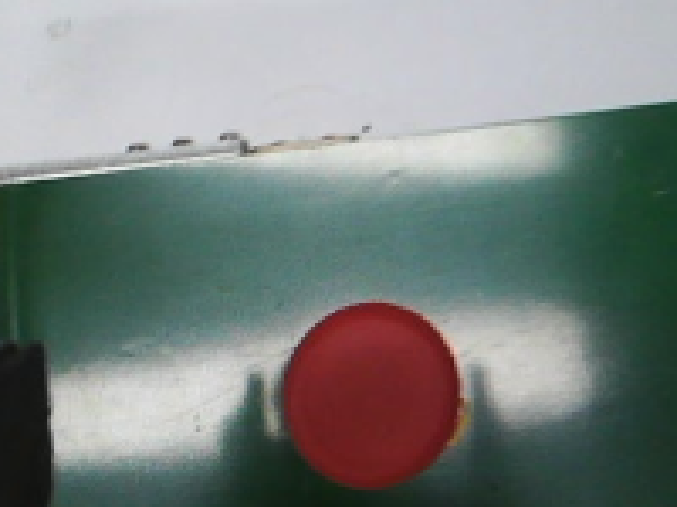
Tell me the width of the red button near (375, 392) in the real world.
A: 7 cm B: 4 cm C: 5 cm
B
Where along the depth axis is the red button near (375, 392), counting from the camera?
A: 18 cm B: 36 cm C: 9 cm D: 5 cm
A
